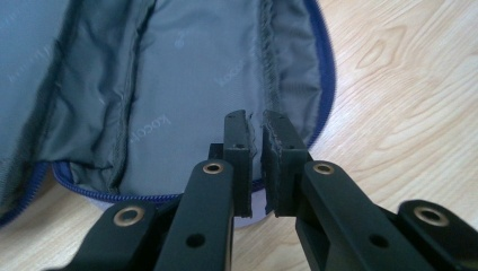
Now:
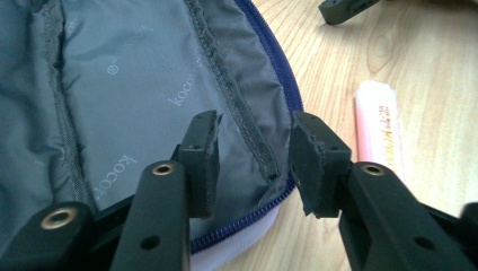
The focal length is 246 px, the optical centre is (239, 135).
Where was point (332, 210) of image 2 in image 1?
on the gripper
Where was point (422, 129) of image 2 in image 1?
out of view
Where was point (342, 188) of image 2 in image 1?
on the gripper
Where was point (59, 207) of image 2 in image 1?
on the gripper
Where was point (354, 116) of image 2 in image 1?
out of view
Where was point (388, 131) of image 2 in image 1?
out of view
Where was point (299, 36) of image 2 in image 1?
out of view
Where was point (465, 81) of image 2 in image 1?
out of view
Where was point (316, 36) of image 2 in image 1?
out of view
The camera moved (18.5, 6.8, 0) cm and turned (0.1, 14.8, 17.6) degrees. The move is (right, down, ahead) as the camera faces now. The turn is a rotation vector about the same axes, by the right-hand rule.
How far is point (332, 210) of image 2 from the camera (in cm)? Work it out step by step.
Same point in image 1: it moves with the camera, so can't triangulate
Depth by eye ≈ 8.2 cm
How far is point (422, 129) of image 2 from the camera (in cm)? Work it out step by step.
Same point in image 1: out of view, so can't triangulate
Depth by eye ≈ 17.1 cm
